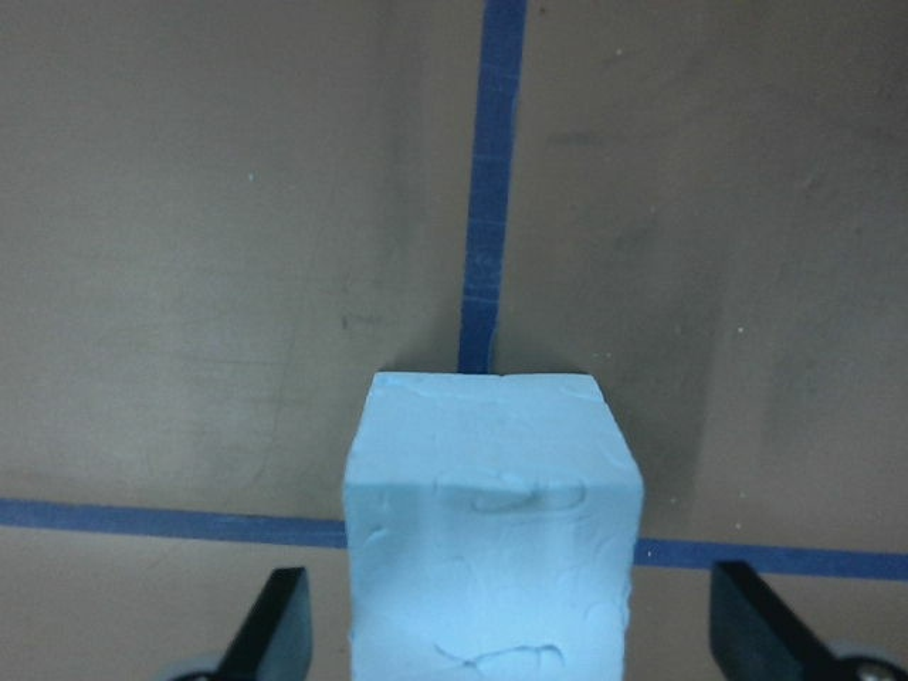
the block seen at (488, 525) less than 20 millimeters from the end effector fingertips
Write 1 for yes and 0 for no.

0

